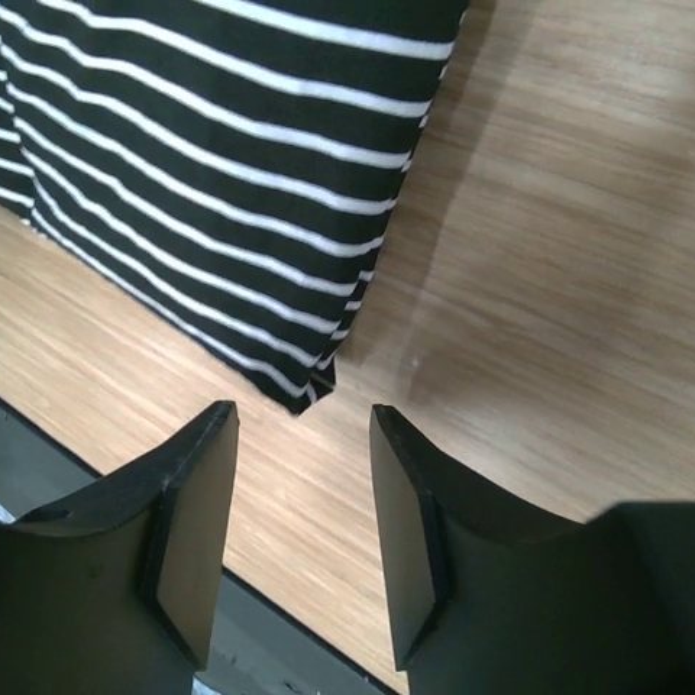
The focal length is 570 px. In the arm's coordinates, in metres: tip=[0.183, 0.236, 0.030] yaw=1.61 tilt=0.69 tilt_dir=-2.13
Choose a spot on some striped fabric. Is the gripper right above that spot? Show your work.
Striped fabric: pixel (210, 148)
Where the gripper would land: (339, 382)
Offset right in the picture ≈ -0.017 m
Offset up in the picture ≈ 0.067 m
Picture right, in the arm's axes = (cos(yaw), sin(yaw)) = (cos(1.61), sin(1.61)) = (-0.039, 0.999)
Picture up, in the arm's axes = (-sin(yaw), cos(yaw)) = (-0.999, -0.039)
Move = offset right * picture right + offset up * picture up = -0.017 * (-0.039, 0.999) + 0.067 * (-0.999, -0.039) = (-0.066, -0.020) m
Target = tip + move = (0.183, 0.236) + (-0.066, -0.020) = (0.117, 0.216) m
Length of the move = sqrt((-0.066)^2 + (-0.020)^2) = 0.069 m
Lined up (within 0.02 m)? 0.069 >= 0.02, so no
